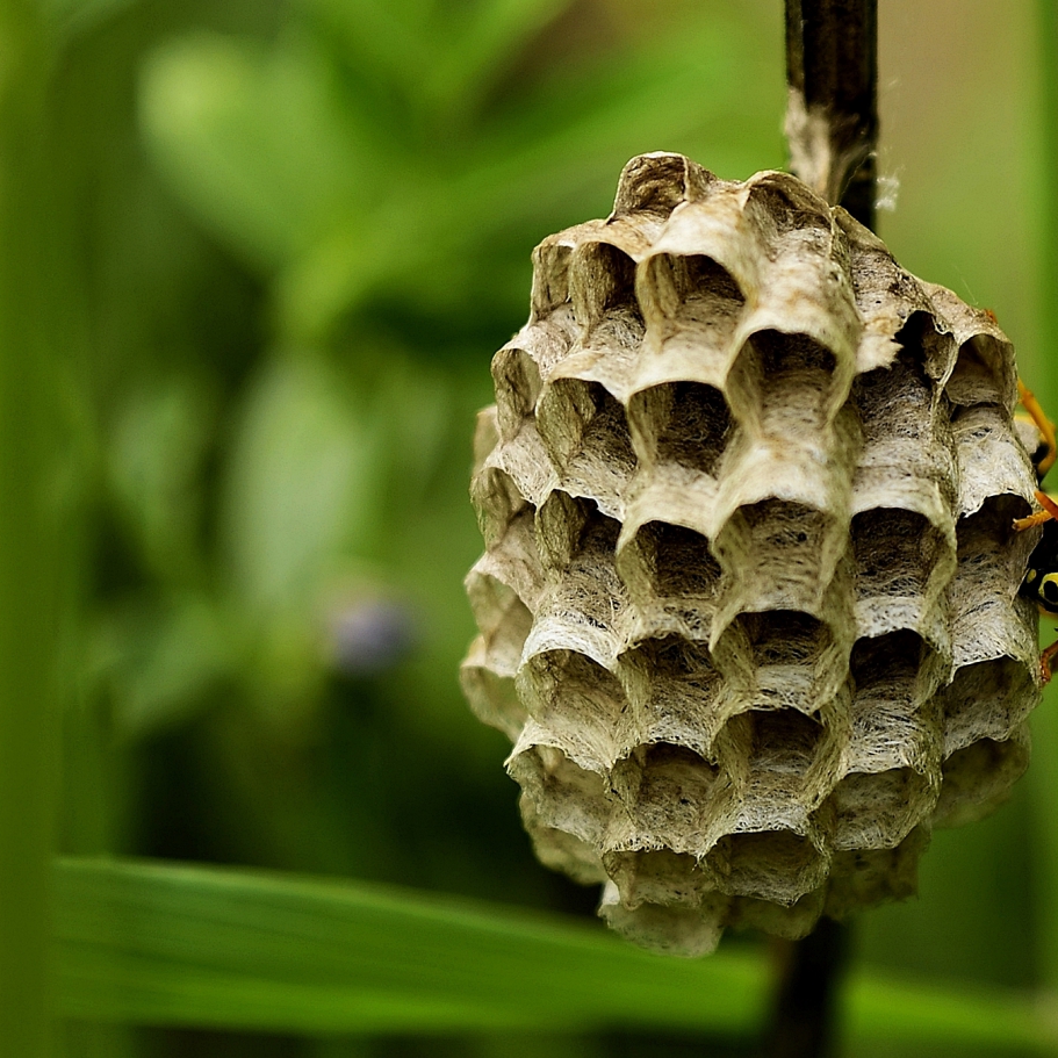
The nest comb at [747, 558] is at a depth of 8.6cm.
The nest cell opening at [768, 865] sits 8.9cm from the camera.
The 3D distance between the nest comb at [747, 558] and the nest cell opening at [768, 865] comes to 1.4cm.
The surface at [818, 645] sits 8.9cm from the camera.
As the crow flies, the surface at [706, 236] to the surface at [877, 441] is 1.3cm.
